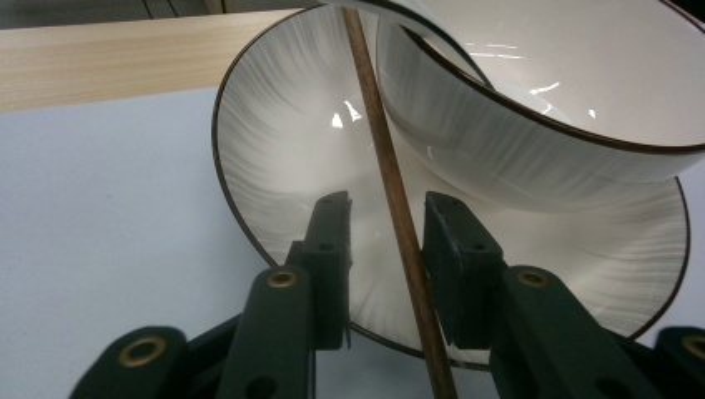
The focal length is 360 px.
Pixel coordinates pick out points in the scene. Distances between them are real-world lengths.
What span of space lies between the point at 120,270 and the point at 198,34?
174mm

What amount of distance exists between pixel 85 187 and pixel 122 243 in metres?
0.03

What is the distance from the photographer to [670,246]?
123 mm

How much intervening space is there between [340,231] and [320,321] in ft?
0.07

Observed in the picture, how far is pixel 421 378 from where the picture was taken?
0.381 feet

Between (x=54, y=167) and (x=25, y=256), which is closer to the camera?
(x=25, y=256)

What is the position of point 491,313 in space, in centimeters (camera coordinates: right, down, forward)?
(2.6, 2.2, 6.8)

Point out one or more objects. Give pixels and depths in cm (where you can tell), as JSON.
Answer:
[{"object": "brown chopstick", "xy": [391, 182]}, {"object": "bowl", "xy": [564, 92], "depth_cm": 15.1}, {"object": "plate", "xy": [275, 142], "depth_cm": 14.6}]

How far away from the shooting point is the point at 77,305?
0.11 metres

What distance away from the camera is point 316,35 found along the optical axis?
17.2cm

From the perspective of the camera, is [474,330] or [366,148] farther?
[366,148]

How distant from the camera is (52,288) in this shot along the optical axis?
11.6 cm

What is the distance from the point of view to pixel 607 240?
13.7 centimetres

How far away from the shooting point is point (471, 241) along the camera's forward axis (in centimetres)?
7.0

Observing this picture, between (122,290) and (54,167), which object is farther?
(54,167)

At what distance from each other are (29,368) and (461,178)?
14.0 centimetres

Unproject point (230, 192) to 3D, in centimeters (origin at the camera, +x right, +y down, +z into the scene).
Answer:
(-3.7, -0.2, 10.8)

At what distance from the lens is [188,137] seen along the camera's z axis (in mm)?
157
